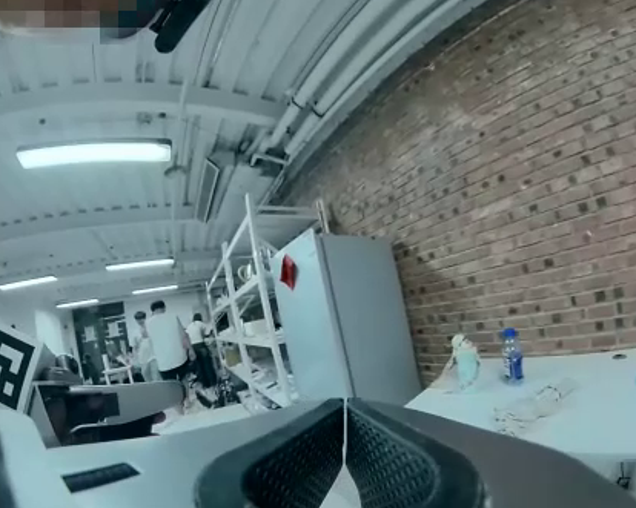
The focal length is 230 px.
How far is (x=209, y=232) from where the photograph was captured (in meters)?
4.16

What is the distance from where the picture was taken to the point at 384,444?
7.2 centimetres

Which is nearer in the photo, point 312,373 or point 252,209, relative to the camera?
point 312,373

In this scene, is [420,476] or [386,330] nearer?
[420,476]

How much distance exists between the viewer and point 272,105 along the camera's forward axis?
1874 mm

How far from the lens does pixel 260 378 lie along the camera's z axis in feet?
6.17

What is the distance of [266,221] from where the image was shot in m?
1.73

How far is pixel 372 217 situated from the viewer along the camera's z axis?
5.093 feet

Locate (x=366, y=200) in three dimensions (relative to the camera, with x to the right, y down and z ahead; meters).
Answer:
(0.332, -0.381, 1.595)

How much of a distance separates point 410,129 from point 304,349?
1398 mm

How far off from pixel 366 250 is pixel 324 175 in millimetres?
1052

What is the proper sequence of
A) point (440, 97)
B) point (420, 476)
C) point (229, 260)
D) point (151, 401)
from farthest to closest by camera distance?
point (229, 260) > point (440, 97) > point (151, 401) > point (420, 476)

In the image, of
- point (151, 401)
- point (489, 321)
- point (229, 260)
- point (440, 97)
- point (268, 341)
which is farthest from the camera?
point (229, 260)

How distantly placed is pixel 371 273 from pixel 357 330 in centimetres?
31.2

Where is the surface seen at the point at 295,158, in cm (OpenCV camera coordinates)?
(-23.7, -98.0, 235.3)

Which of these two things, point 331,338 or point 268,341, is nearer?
point 331,338

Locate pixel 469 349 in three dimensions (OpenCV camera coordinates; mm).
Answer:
(535, 328, 671)

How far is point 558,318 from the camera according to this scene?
2.107 ft

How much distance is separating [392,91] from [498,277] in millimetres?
1322

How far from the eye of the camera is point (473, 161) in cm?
96.7

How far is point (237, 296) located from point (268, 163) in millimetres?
1316

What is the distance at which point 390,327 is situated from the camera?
1144mm

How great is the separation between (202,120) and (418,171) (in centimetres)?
191.4
